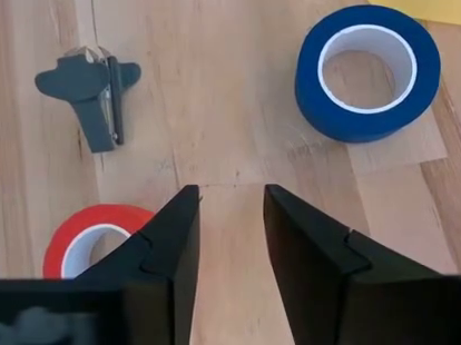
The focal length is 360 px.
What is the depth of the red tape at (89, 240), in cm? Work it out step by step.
Physical size: about 5.1 cm
Edge pixels: (44, 269), (128, 205)
Apparent size = sqrt((128 - 44)^2 + (269 - 205)^2) = 106 px
Depth = focal length * physical size / apparent size = 360 * 5.1 / 106 = 17.3 cm
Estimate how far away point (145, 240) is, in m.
0.071
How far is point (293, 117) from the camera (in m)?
0.188
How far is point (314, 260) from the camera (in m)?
0.076
